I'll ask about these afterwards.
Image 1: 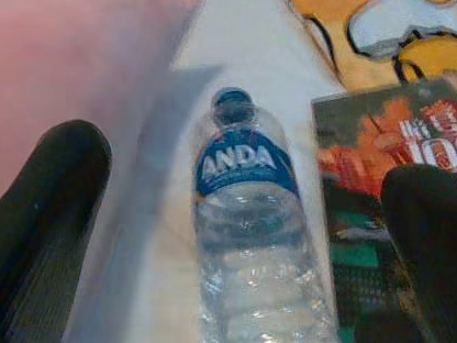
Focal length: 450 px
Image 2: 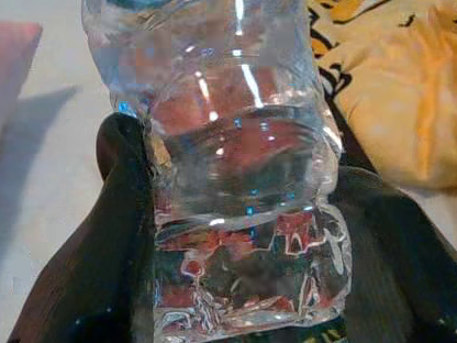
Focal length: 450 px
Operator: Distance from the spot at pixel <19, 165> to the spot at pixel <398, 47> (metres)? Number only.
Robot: 0.322
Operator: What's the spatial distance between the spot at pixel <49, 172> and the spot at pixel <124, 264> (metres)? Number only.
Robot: 0.312
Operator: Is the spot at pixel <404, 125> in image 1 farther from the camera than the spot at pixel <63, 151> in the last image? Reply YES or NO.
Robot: NO.
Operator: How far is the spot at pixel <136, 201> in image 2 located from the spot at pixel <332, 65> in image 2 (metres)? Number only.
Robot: 0.302
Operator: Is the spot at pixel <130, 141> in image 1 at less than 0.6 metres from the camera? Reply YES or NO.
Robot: YES.
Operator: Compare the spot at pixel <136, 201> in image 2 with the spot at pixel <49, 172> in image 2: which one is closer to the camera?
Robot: spot at pixel <136, 201> in image 2
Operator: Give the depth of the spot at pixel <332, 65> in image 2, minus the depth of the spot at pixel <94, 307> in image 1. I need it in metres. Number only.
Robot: 0.105
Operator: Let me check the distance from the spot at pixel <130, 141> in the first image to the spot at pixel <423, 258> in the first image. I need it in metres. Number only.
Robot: 0.206
